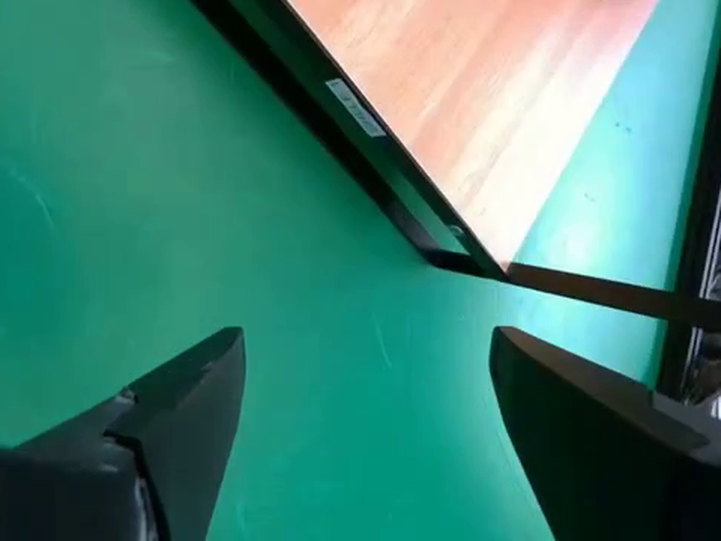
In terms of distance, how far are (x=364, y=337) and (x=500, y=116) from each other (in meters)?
0.120

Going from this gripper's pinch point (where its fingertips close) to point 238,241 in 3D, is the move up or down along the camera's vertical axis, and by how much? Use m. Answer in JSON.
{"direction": "up", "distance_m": 0.031}

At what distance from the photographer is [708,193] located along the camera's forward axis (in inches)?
16.86

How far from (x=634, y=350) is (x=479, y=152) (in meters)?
0.300

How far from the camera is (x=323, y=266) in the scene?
0.228 meters

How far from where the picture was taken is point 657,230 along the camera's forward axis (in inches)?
16.22

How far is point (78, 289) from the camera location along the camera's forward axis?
16.7 cm

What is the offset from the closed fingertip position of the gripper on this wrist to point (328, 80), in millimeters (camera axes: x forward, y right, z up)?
(63, -13, 86)

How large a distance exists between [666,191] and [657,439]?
0.411 meters

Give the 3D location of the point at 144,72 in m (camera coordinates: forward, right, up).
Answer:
(0.171, -0.078, 0.072)

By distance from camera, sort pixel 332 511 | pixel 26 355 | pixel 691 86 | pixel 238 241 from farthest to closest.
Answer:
pixel 691 86
pixel 332 511
pixel 238 241
pixel 26 355

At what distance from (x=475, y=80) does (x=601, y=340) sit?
0.868 ft

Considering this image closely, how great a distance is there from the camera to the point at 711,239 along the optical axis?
42.5 cm

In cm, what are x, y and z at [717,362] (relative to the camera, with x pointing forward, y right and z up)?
(45.0, 30.8, -8.0)

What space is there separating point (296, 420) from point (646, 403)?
0.593 ft

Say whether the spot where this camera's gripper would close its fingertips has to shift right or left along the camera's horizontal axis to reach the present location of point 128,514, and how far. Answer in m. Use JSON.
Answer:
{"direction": "left", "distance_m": 0.028}

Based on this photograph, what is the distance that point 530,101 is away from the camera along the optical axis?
0.742ft

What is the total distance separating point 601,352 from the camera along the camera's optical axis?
0.391 metres

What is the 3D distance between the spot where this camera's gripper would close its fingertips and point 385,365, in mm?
156

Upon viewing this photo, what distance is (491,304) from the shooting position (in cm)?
30.6

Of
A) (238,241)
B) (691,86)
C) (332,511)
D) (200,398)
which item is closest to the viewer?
(200,398)

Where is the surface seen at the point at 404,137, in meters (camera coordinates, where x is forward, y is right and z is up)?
(0.185, 0.016, 0.049)

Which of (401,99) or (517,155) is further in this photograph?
(517,155)

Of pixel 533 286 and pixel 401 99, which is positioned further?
pixel 533 286

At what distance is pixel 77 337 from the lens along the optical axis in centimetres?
16.8

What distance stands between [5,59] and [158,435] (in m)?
0.150

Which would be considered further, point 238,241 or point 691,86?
point 691,86
